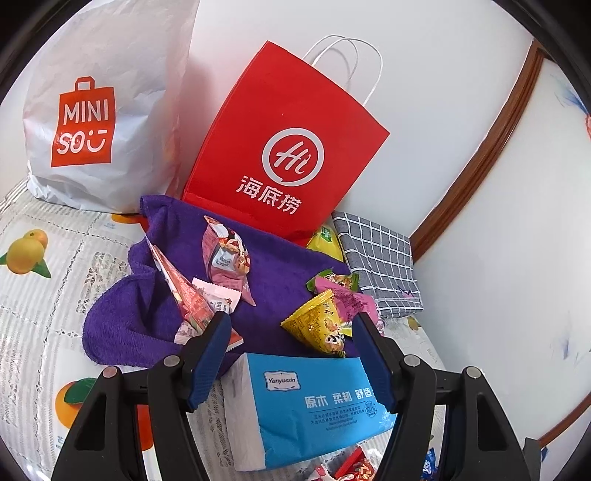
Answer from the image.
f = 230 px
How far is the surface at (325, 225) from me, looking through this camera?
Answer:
18.6 inches.
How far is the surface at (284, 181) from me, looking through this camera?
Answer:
11.8 inches.
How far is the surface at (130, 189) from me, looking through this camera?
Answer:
8.3 inches.
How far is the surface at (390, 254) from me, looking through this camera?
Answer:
21.9 inches.
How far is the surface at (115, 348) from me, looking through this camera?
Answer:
4.6 inches.
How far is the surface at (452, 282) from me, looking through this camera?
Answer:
23.0 inches.
